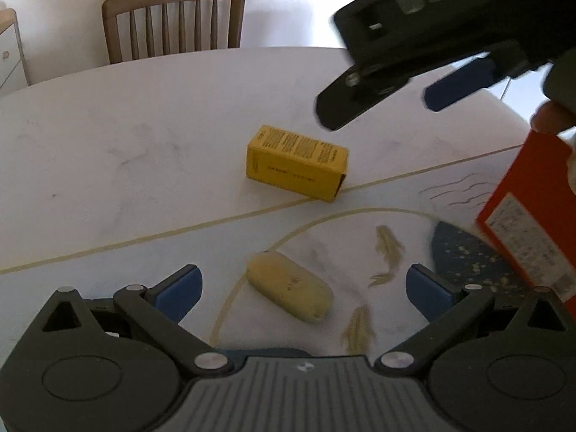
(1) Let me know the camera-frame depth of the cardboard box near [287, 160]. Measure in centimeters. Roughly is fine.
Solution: Depth: 22 cm.
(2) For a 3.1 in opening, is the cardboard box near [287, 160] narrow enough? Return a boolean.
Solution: true
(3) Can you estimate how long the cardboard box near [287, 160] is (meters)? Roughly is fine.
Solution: around 0.07 m
